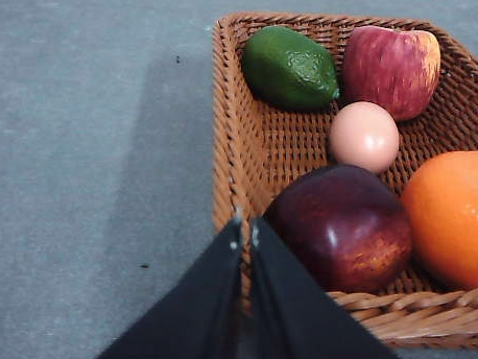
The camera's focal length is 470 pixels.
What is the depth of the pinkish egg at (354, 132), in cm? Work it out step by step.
Physical size ≈ 4.5 cm
Edge pixels: (330, 125), (399, 146)
Apparent size = √((399 − 330)² + (146 − 125)²) = 72 px
Distance from the camera = focal length × physical size ÷ apparent size = 470 × 4.5 ÷ 72 = 29.4 cm
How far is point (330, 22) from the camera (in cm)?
40.8
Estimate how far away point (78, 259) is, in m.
0.256
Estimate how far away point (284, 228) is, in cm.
20.6
